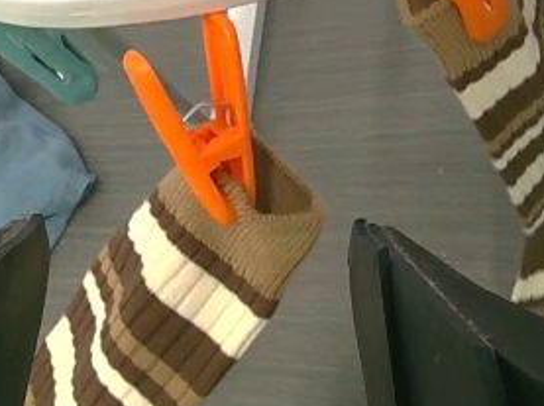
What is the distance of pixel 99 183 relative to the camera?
2.361 feet

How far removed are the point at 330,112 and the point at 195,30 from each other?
18.0cm

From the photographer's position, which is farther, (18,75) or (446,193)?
(18,75)

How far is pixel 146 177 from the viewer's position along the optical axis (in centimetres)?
69.9

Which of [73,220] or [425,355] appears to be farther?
[73,220]

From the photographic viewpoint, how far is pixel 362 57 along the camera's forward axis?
2.117 feet

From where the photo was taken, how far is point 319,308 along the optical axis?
1.921 ft

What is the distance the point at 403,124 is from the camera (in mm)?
608

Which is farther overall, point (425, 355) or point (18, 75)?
point (18, 75)

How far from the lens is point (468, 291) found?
10.7 centimetres

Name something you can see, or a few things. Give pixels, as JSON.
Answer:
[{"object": "striped sock", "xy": [150, 342]}]

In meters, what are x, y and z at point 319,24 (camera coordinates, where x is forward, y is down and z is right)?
(0.677, -0.159, 0.041)

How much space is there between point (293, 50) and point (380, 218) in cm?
18.3

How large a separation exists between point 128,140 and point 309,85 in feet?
0.606

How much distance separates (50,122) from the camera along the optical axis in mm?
762

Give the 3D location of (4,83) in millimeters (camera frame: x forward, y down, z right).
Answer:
(756, -121, -272)

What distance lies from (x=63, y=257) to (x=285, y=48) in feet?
0.921

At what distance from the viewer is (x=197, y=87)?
0.708 metres
